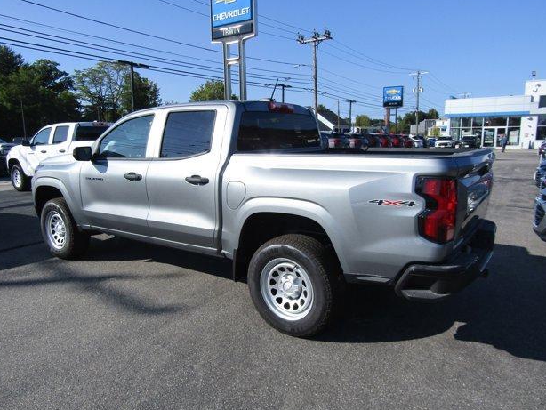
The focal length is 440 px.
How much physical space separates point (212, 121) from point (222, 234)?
1.08 m

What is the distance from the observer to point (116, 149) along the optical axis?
5032mm

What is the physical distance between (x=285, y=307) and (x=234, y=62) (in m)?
13.0

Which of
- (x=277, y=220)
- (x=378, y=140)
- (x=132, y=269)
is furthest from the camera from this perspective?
(x=378, y=140)

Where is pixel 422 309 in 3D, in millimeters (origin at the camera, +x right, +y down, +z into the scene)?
(1439, 999, 4194)

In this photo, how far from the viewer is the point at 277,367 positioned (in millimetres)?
3159

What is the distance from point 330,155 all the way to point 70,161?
3729mm

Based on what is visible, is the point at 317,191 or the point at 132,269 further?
the point at 132,269

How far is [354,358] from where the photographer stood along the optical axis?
327 cm

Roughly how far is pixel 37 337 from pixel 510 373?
366 centimetres

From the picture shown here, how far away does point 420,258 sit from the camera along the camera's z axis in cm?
299

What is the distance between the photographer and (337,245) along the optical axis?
3.29 m

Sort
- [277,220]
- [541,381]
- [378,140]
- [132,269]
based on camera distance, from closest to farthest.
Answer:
[541,381] < [277,220] < [132,269] < [378,140]

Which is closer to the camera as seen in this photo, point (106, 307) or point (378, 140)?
point (106, 307)

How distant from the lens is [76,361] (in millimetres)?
3241

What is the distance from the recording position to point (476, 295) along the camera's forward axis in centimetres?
446

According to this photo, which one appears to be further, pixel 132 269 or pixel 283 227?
pixel 132 269

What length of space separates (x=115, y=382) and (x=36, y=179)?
3957mm

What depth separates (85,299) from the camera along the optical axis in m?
4.43

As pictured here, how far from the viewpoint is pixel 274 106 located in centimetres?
452

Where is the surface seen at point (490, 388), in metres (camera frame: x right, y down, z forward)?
(1.43, 1.20, 2.87)

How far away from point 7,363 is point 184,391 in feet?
4.66

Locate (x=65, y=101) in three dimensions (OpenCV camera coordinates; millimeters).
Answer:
(-33879, -16835, 71331)
